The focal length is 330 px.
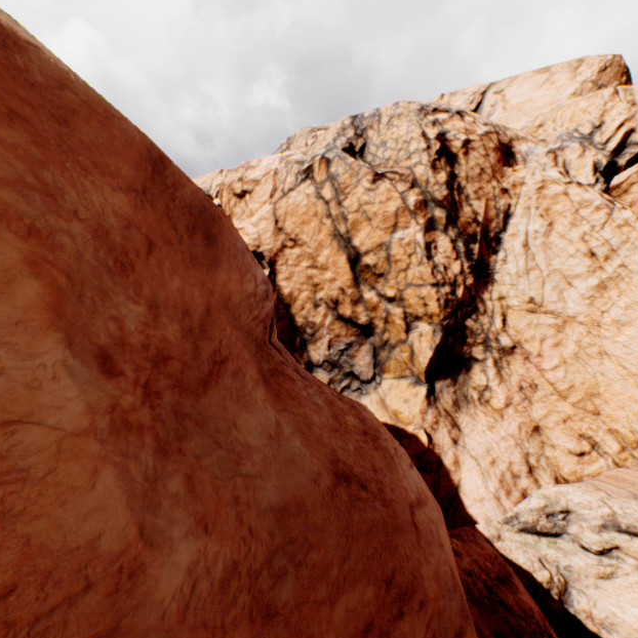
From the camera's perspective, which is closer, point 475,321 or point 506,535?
point 506,535

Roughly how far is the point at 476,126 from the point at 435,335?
13.8 m

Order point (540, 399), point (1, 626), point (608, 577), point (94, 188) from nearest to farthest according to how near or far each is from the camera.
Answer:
point (1, 626) < point (94, 188) < point (608, 577) < point (540, 399)

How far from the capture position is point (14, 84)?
159 cm

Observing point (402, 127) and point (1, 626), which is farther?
point (402, 127)

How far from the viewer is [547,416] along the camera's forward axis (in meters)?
17.3

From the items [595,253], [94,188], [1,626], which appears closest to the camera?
[1,626]

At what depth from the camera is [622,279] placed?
62.2 feet

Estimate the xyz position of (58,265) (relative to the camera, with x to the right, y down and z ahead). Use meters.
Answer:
(-1.09, -0.23, 1.37)

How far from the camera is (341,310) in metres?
20.8

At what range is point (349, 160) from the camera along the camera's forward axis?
19.6 m

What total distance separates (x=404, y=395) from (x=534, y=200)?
14705mm

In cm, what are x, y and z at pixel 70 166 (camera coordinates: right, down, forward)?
(-126, -77, 165)

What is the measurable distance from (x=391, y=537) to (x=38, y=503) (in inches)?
109

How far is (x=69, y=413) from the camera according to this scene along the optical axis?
4.17ft

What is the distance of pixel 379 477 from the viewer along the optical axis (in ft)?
12.3

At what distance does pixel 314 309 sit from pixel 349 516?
18771mm

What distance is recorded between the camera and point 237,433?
2462 millimetres

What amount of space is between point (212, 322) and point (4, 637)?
1.92 metres

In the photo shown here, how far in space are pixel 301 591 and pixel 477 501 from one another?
16.1 metres

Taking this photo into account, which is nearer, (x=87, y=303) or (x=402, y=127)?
(x=87, y=303)

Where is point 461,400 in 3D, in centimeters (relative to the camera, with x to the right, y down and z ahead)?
(822, 471, 1905)

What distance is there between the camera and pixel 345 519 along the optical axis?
8.92ft
